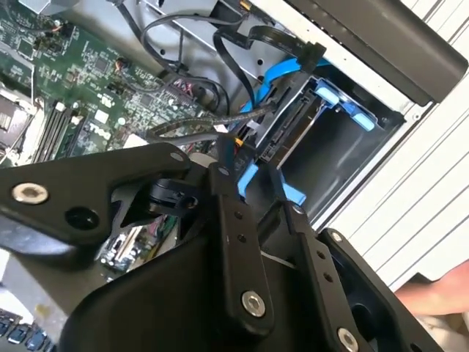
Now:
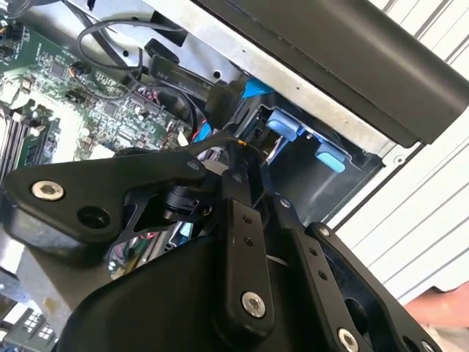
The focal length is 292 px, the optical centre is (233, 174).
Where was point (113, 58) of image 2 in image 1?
[152, 55]
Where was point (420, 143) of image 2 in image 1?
[432, 102]
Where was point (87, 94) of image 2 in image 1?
[126, 87]
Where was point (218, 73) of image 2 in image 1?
[260, 61]
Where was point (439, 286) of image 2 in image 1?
[427, 276]
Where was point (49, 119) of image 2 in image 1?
[87, 109]
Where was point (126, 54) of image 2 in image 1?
[163, 53]
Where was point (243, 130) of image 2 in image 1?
[294, 98]
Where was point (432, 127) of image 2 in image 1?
[441, 89]
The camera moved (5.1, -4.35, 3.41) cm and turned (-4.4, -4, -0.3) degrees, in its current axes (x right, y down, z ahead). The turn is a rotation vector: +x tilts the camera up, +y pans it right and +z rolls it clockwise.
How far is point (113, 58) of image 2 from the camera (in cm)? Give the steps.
Match in image 1: (152, 55)
Lens distortion: small
With the camera's turn undone = (152, 55) rotated by (4.4, 4, 0.3) degrees = (172, 30)
Disparity in x = 172 − 113 = 59 px
Pixels from centre = 172 − 233 = -61 px
Depth = (focal length × move right − pixels from centre × move ahead) / disparity = (292 × 5.1 − (-61) × 3.41) / 59 = (1489.2 − (-208.01)) / 59 = 1697.21 / 59 = 28.8 cm
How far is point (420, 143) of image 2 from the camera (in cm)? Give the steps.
Match in image 1: (432, 102)
Lens distortion: small
With the camera's turn undone = (432, 102) rotated by (4.4, 4, 0.3) degrees = (469, 74)
Disparity in y = 74 − 143 = -69 px
Pixels from centre = 74 − 174 = -100 px
Depth = (focal length × move down − pixels from centre × move ahead) / disparity = (292 × (-4.35) − (-100) × 3.41) / (-69) = (-1270.2 − (-341)) / (-69) = -929.2 / (-69) = 13.5 cm
